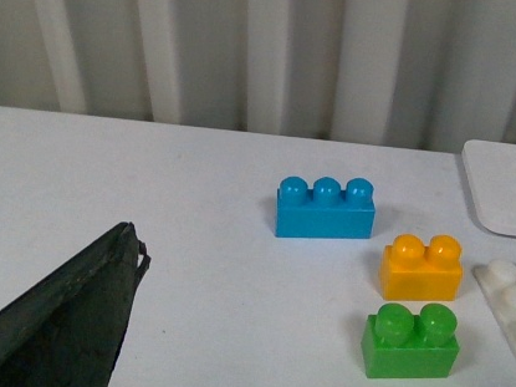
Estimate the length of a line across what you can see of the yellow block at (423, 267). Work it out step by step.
Real size ~ 6.9 cm
Edge pixels: (381, 267), (461, 267)
Size in the image = 461 - 381 = 80 px
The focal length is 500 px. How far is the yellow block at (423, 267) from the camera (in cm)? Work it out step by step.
Depth = focal length * real size / size in the image = 500 * 6.9 / 80 = 43.1 cm
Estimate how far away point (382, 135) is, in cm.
70.8
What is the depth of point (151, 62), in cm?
68.2
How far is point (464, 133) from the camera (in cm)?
70.0
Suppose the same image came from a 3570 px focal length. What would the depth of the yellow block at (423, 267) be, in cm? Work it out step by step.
Depth = focal length * real size / size in the image = 3570 * 6.9 / 80 = 307.9 cm
